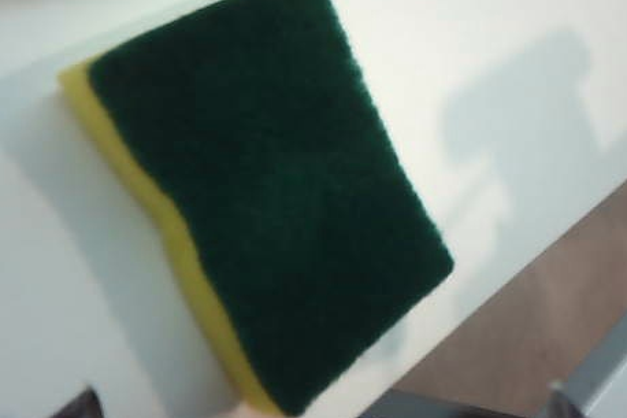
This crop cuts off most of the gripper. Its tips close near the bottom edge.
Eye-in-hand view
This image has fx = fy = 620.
How far ahead of the fingertips, in the direction they point, is the sponge at (262, 177), in cm? Reply in plain English.
=> 7 cm in the pointing direction.
lateral delta fingertips to the sponge at (262, 177)
Give it in cm. Reply in plain English.
=> 2 cm left.
